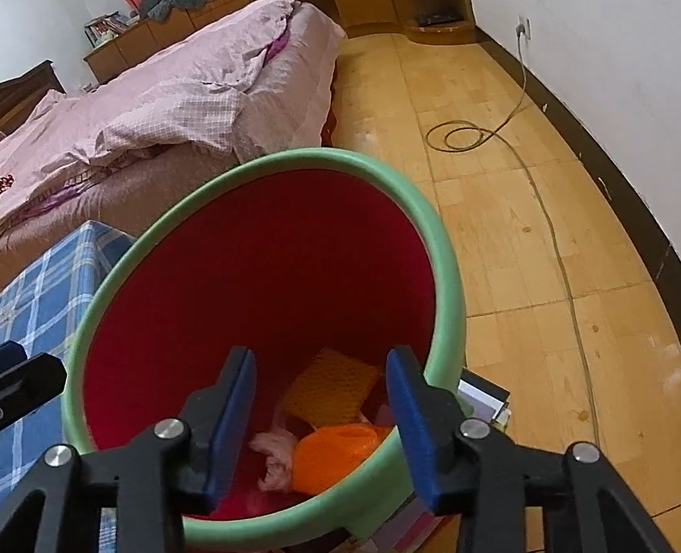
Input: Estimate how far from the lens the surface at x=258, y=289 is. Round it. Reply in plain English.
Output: From the viewpoint of this photo, the surface at x=258, y=289 is 33 cm away.
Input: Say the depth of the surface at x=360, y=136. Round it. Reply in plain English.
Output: Seen from the camera, the surface at x=360, y=136 lies at a depth of 147 cm.
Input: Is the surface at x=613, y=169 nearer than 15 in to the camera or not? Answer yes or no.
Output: No.
